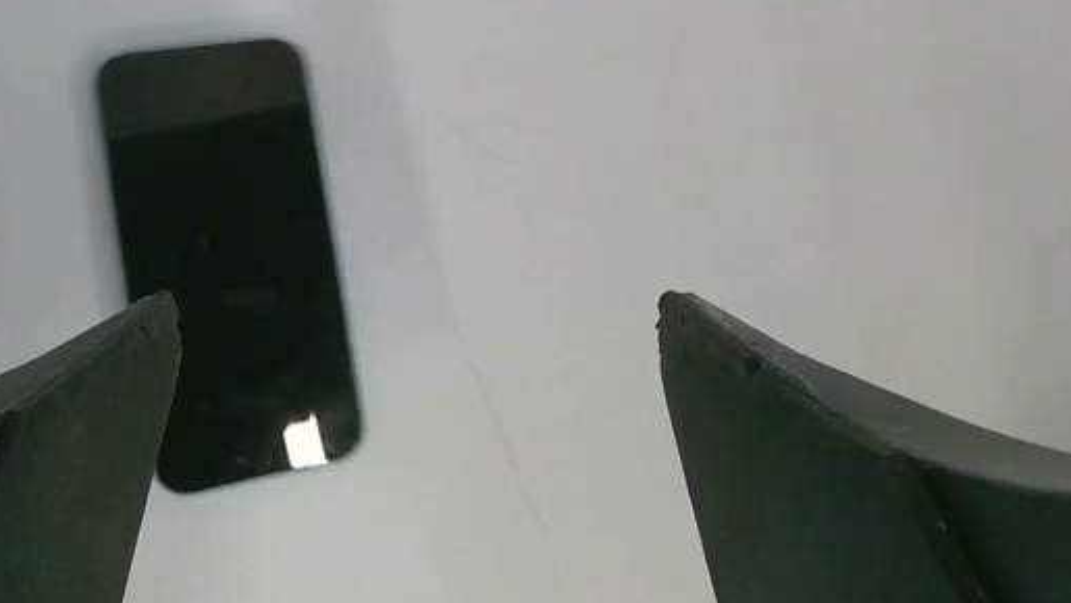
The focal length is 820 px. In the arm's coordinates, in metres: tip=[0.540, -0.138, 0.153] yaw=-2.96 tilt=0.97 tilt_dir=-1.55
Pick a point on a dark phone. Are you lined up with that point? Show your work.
Dark phone: pixel (209, 125)
Going straight down, the gripper lands at: (336, 294)
Offset right in the picture ~ -0.043 m
Offset up in the picture ~ 0.056 m
Picture right, in the arm's axes = (cos(yaw), sin(yaw)) = (cos(-2.96), sin(-2.96)) = (-0.984, -0.181)
Picture up, in the arm's axes = (-sin(yaw), cos(yaw)) = (0.181, -0.984)
Move = offset right * picture right + offset up * picture up = -0.043 * (-0.984, -0.181) + 0.056 * (0.181, -0.984) = (0.052, -0.047) m
New position = tip + move = (0.540, -0.138) + (0.052, -0.047) = (0.592, -0.185) m
Length of the move = sqrt(0.052**2 + (-0.047)**2) = 0.070 m
Lined up (within 0.02 m)? 0.070 >= 0.02, so no
